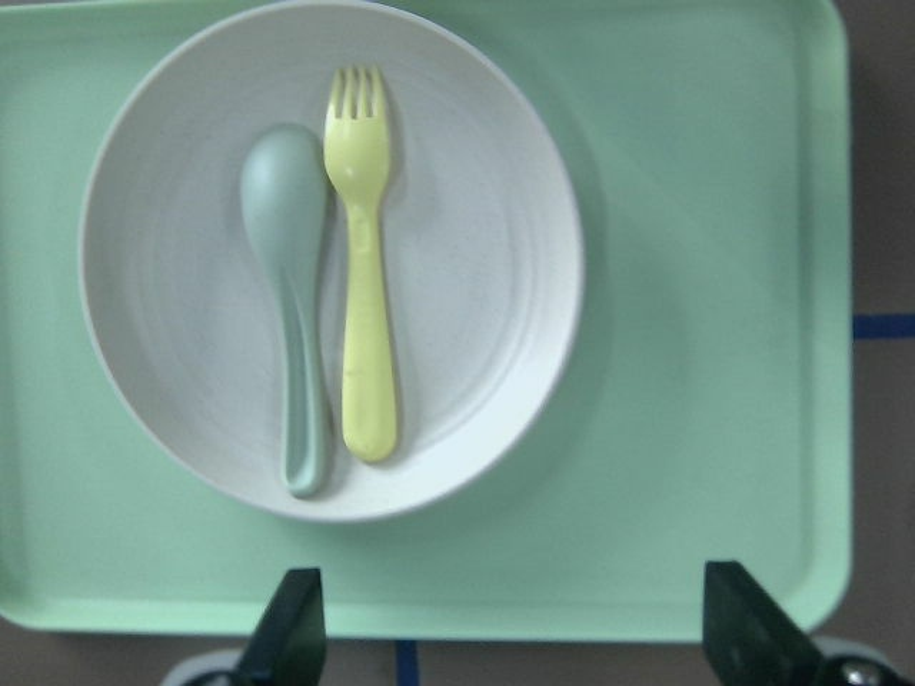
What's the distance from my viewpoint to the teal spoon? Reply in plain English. About 10.1 inches from the camera.
